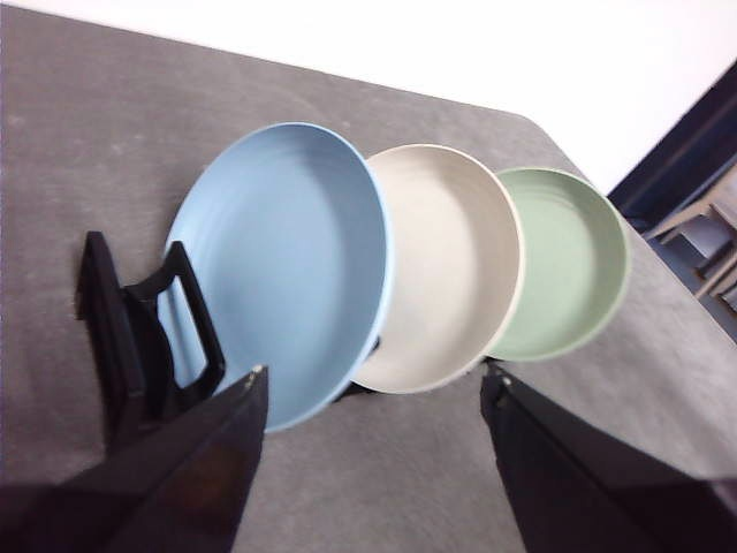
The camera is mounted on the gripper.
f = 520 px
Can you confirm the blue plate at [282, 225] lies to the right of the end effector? Nope
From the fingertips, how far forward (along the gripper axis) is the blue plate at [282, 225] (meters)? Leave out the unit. 0.26
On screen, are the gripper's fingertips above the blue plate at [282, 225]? Nope
